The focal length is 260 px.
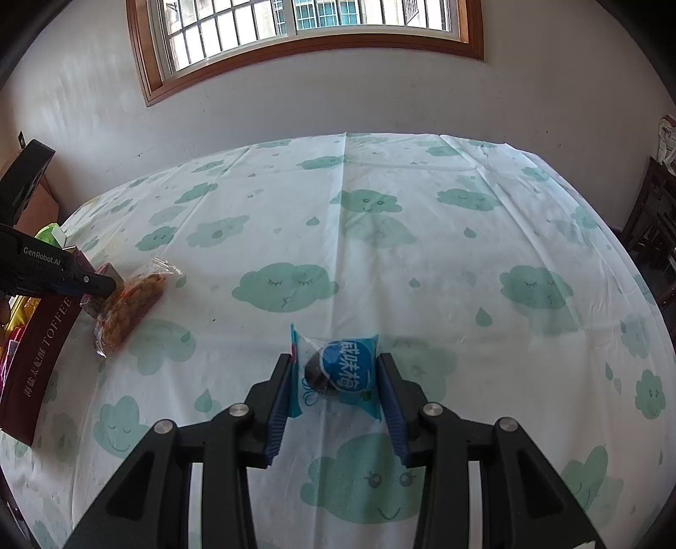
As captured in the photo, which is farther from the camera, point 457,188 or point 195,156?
point 195,156

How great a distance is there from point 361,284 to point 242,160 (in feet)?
1.088

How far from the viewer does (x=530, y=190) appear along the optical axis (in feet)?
0.797

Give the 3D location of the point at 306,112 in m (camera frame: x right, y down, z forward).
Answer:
(-0.107, -0.744, 0.888)

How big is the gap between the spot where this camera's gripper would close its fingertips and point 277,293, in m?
0.066

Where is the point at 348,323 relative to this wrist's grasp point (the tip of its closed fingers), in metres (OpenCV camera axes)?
(0.008, -0.018, 0.020)

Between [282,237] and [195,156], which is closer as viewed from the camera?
[282,237]

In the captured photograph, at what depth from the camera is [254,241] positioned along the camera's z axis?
8.29 inches

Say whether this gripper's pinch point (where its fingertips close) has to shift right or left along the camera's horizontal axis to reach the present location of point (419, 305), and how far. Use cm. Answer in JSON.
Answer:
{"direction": "right", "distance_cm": 5.2}

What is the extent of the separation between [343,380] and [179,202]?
334 mm

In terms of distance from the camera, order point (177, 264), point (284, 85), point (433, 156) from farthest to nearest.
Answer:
point (284, 85) > point (433, 156) > point (177, 264)

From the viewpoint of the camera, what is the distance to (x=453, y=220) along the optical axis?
0.673 feet

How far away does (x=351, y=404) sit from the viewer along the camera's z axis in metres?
0.106

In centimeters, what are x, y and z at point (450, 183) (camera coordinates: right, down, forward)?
(13.2, -12.3, 25.2)

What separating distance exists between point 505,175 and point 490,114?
2.953 feet

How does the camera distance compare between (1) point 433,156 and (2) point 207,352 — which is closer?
(2) point 207,352

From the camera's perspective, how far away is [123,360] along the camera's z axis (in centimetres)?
14.3

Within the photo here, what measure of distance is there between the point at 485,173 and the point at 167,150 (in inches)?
55.62

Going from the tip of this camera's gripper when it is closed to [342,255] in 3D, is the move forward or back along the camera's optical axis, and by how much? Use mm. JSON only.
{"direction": "forward", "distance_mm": 58}

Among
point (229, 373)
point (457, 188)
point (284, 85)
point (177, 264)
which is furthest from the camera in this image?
point (284, 85)

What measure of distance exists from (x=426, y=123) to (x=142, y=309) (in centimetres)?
114.1

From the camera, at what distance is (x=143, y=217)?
0.295 m

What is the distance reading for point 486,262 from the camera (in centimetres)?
16.9

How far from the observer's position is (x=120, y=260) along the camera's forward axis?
23.0cm

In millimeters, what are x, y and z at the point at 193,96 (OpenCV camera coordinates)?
(-637, -894, 806)

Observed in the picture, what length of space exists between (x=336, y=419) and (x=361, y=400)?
0.020 m

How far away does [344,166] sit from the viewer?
0.970ft
